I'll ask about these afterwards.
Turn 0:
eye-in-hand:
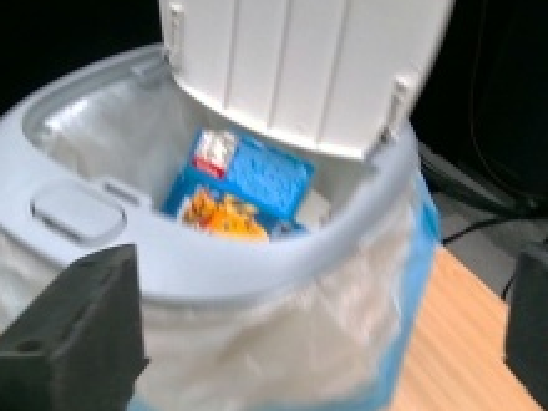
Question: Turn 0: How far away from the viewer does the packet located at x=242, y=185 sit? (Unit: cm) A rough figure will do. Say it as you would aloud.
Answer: thirty-six centimetres

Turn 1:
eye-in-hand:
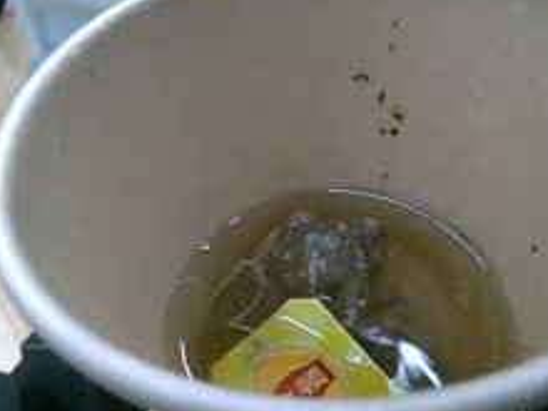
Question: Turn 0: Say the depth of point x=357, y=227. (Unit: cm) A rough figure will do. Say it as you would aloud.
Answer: twenty-two centimetres

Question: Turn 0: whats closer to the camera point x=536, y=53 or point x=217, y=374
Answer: point x=217, y=374

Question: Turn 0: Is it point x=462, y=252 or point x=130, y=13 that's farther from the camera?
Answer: point x=462, y=252

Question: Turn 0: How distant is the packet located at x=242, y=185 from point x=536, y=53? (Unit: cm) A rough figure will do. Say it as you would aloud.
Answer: one hundred forty-eight centimetres

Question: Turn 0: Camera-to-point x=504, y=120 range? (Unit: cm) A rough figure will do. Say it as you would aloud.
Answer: one hundred sixty-nine centimetres

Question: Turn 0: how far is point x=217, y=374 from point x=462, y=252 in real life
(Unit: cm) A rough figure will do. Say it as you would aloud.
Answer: one hundred fifty-one centimetres

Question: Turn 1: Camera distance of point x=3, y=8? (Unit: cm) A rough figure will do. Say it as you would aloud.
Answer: fifty-three centimetres

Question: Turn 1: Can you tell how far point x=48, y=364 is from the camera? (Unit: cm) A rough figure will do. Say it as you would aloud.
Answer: seven centimetres

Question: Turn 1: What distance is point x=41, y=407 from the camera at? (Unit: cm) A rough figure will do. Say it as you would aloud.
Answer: seven centimetres

